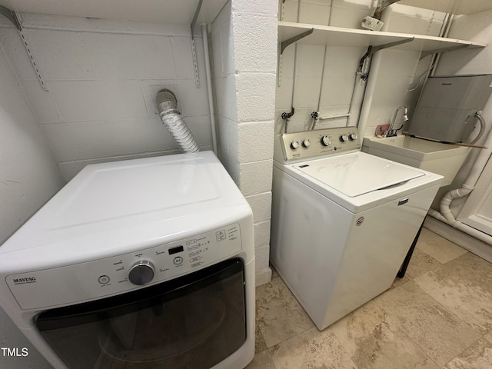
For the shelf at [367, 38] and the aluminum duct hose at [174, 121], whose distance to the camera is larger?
The shelf is the more distant one.
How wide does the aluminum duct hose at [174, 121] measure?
I'd say 10 cm.
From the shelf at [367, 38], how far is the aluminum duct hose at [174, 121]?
Looks like 130 cm.
